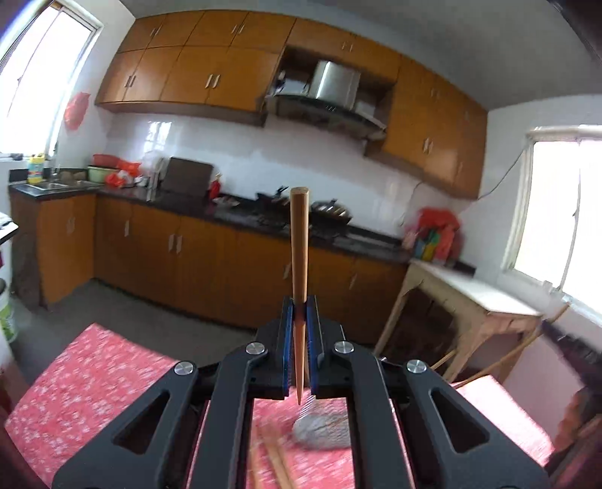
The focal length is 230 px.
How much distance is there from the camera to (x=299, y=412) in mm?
352

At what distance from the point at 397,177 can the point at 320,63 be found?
117.4 cm

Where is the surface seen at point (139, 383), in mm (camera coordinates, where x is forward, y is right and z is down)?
(283, -286, 248)

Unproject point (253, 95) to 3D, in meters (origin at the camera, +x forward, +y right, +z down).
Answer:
(1.295, -0.310, -0.993)

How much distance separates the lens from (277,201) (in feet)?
4.63

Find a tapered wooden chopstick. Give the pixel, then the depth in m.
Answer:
(300, 248), 0.097 m

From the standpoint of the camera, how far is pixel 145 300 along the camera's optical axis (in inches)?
54.77

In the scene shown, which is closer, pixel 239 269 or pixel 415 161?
pixel 239 269

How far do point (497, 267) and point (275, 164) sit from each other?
77.80 inches

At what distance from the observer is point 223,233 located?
1.30 meters

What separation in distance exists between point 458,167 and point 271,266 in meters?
1.71

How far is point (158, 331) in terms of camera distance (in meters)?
1.16

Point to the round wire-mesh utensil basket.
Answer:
[322,433]

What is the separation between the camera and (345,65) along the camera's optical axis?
1.33m

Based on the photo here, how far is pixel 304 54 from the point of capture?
130.5 cm

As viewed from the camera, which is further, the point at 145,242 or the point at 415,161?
the point at 415,161

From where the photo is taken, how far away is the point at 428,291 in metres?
1.16

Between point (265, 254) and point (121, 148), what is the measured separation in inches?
69.47
